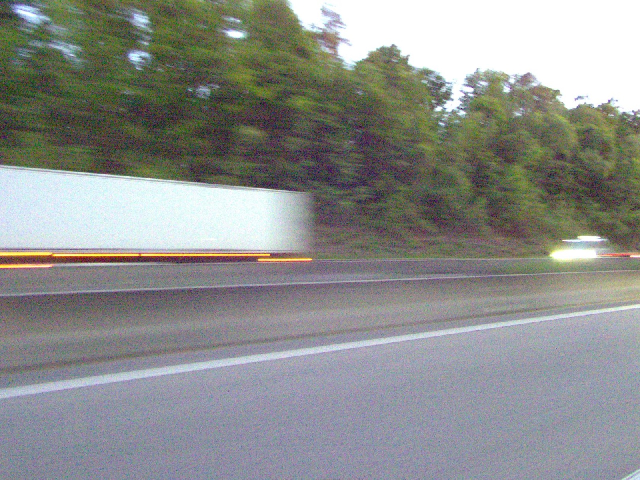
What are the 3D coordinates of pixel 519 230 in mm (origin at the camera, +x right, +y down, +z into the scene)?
(27866, -1315, 54152)

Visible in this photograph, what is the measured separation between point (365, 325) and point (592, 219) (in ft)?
239

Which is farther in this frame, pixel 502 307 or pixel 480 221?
pixel 480 221

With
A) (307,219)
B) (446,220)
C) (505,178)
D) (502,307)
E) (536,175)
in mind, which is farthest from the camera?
(536,175)

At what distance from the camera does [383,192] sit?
141 feet

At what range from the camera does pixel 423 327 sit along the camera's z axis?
7.20m

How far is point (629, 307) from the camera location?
989 centimetres

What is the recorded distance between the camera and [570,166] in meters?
61.0

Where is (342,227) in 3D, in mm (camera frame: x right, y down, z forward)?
(2154, -1176, 37711)

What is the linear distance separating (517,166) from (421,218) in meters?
16.5

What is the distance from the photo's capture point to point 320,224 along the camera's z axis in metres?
19.5

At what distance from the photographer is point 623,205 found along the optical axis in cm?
6665

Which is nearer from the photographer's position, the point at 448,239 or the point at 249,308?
the point at 249,308

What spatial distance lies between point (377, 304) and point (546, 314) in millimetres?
4445

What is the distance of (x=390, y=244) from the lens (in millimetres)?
38670

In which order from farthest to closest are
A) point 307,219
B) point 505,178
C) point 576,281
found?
1. point 505,178
2. point 307,219
3. point 576,281

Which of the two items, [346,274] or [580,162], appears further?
[580,162]

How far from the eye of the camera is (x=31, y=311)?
464cm

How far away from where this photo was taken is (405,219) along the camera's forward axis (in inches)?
1715

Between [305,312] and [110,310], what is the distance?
107 inches

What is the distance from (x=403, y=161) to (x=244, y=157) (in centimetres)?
1927

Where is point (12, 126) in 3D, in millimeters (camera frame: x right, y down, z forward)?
(-24218, -8601, 31901)

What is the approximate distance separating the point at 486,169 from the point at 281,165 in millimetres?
34194
